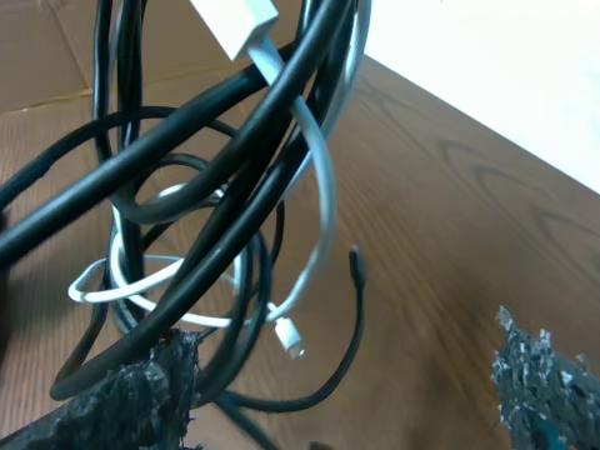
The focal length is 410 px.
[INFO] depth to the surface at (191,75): 93.1 cm
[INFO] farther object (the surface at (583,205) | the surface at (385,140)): the surface at (385,140)
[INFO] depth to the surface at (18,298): 48.2 cm
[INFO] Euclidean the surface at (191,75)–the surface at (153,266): 58.4 cm
